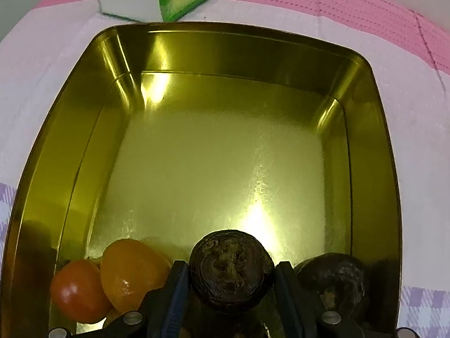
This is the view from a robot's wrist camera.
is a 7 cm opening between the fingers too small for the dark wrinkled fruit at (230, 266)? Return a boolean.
False
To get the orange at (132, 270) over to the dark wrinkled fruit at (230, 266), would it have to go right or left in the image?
Right.
